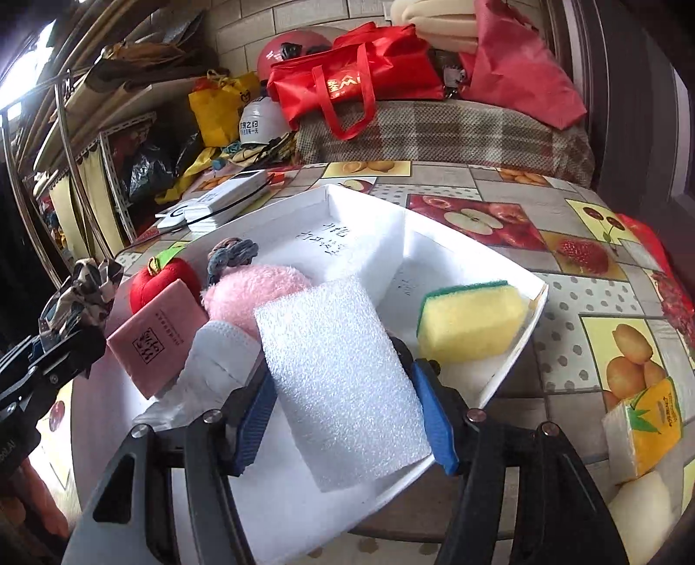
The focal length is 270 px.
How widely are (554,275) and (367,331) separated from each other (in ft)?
0.671

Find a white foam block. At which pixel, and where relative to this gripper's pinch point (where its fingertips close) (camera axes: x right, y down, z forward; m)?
(343, 382), offset (-0.002, -0.002, -0.027)

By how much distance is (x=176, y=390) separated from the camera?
12.4cm

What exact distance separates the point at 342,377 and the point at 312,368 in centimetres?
1.3

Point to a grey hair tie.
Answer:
[230, 256]

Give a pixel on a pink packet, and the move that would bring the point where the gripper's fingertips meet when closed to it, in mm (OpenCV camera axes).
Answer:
[156,339], offset (-121, -8, 10)

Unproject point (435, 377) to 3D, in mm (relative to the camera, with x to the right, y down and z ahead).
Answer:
(36, 33, 98)

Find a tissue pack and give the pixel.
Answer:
[643,430]

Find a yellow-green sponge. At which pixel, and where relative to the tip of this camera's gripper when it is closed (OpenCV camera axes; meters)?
[469,321], offset (0.063, -0.023, -0.003)

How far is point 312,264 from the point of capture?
237 mm

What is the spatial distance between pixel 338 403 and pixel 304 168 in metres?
0.495

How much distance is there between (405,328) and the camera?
6.84 inches

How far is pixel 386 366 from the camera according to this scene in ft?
0.343

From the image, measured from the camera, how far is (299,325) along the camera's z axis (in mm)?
116

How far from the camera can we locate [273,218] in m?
0.257

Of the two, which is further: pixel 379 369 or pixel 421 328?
pixel 421 328

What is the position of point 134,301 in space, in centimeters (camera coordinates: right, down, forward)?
(-16.5, 0.5, 16.4)

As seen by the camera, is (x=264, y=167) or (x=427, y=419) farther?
(x=264, y=167)

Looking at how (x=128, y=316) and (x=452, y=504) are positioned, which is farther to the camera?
(x=128, y=316)

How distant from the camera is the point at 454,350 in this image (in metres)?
0.136

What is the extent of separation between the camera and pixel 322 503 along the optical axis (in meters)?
0.099

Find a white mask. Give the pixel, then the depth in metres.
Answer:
[217,360], 0.129 metres

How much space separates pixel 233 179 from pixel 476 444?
1.553 feet
